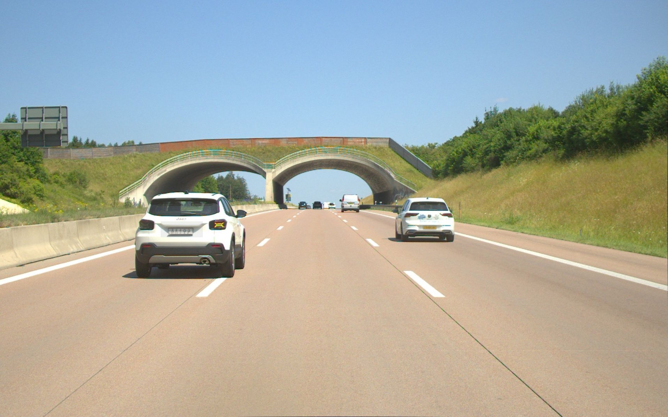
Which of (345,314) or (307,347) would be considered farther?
(345,314)

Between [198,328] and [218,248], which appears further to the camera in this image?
[218,248]

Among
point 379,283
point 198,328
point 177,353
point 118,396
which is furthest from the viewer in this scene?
point 379,283

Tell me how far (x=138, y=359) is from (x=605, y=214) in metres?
43.3

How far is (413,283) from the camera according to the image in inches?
807

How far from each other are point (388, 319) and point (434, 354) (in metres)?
3.29

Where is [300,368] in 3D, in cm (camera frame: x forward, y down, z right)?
(1049, 144, -27)

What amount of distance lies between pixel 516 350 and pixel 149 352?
11.7 feet

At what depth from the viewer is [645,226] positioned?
42834 millimetres

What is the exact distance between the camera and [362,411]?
8392 millimetres

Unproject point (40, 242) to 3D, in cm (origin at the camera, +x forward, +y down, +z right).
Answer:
(2693, 85, -657)

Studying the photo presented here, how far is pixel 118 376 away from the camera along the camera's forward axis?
9885mm

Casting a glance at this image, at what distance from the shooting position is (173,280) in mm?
20308

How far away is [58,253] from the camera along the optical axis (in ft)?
91.6

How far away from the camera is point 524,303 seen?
16819mm

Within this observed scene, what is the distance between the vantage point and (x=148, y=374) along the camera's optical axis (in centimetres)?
1009

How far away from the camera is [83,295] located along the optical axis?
1766cm

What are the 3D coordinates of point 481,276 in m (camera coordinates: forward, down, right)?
(22.14, 1.33, 2.78)

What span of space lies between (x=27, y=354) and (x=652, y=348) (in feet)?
20.2

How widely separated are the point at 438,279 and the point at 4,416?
13.7 metres

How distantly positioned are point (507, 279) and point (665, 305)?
4715 mm

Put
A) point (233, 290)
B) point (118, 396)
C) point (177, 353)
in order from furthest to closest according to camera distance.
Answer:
point (233, 290) → point (177, 353) → point (118, 396)

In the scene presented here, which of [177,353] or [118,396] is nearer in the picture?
[118,396]
